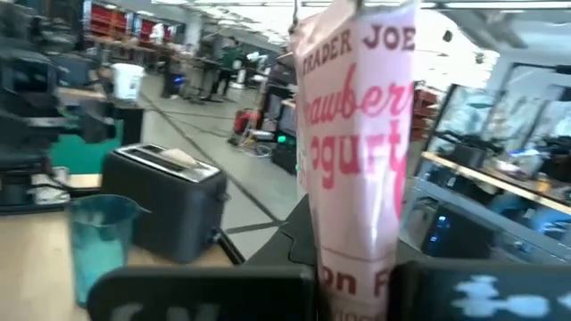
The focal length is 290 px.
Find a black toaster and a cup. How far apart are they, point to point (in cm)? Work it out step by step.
Black toaster: at (177, 190), depth ≈ 52.0 cm
Cup: at (103, 214), depth ≈ 45.2 cm
Gap across the image ≈ 9.6 cm
Depth gap = 52.0 - 45.2 = 6.8 cm
Total distance = √(gap across the image² + depth gap²) = √(9.6² + 6.8²) = 11.8 cm
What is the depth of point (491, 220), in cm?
236.9
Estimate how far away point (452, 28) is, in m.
4.538
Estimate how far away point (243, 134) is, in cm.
443.4
